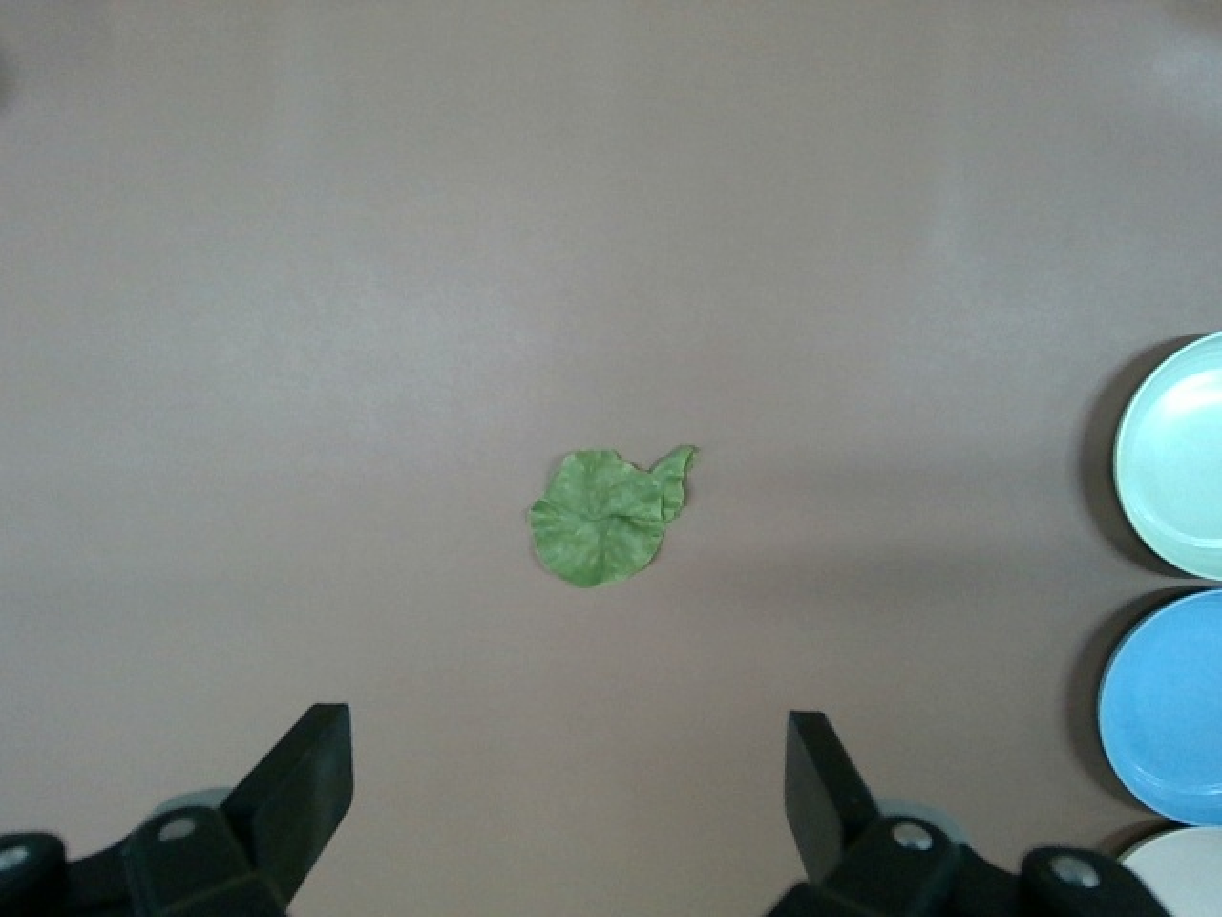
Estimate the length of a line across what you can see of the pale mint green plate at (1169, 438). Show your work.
Real size ≈ 15.8 cm
Edges: (1168, 358), (1168, 560)
Apparent size = 560 - 358 = 202 px
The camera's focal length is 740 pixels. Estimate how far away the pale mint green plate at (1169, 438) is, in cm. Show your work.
Depth = focal length · real size / apparent size = 740 · 15.8 / 202 = 57.9 cm
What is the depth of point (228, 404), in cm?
60.2
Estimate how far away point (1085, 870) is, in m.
0.095
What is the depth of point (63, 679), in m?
0.624
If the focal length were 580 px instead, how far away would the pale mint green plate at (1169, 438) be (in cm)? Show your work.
Depth = focal length · real size / apparent size = 580 · 15.8 / 202 = 45.4 cm
